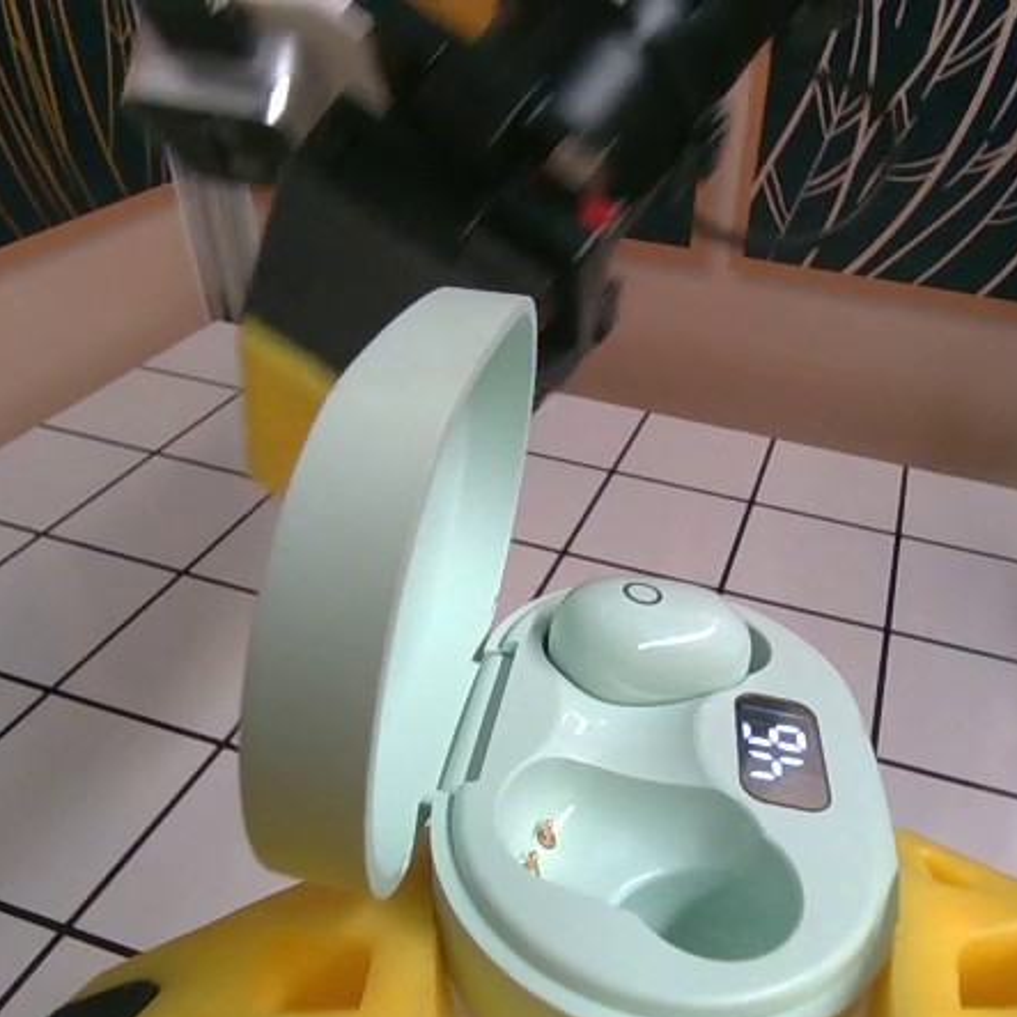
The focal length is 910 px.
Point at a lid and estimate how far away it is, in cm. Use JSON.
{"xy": [377, 598], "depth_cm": 5.5}
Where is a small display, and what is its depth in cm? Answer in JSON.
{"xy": [774, 749], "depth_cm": 8.5}
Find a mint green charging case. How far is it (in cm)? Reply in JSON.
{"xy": [671, 848], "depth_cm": 7.9}
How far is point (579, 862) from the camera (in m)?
0.078
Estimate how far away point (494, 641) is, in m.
0.096
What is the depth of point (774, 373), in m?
0.735
